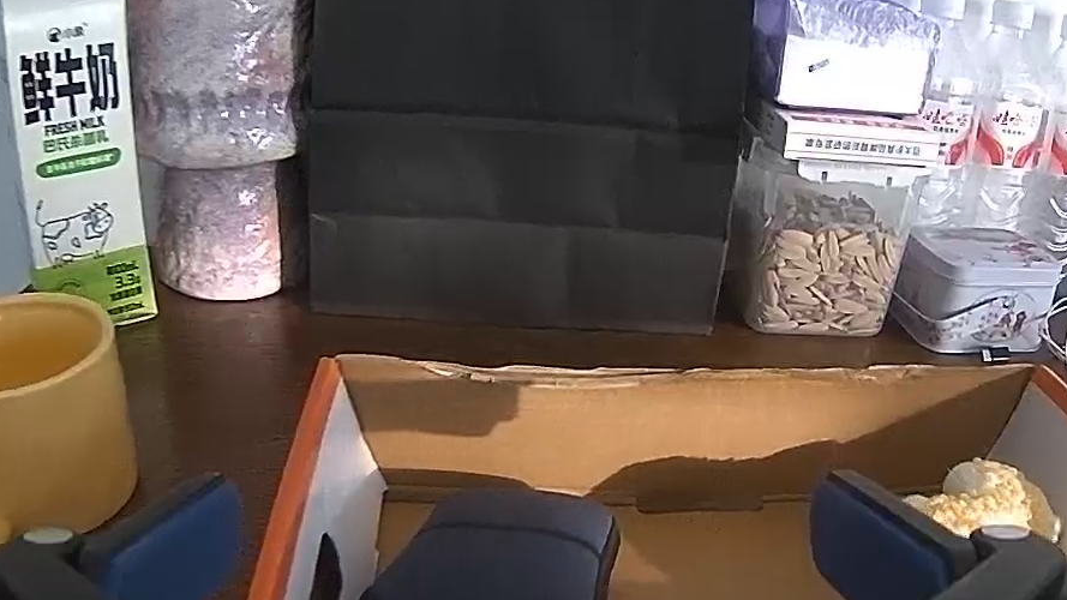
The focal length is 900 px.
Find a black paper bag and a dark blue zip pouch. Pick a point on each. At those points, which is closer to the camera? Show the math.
Black paper bag: pixel (534, 60), depth ≈ 51.2 cm
Dark blue zip pouch: pixel (492, 582), depth ≈ 26.1 cm
Comparison: 26.1 < 51.2
Closer to the camera: dark blue zip pouch
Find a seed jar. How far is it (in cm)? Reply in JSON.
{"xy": [822, 240], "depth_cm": 53.9}
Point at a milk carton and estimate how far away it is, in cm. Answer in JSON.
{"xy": [78, 132], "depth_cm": 46.5}
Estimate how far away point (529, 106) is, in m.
0.521
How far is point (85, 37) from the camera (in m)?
0.450
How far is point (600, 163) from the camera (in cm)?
53.0
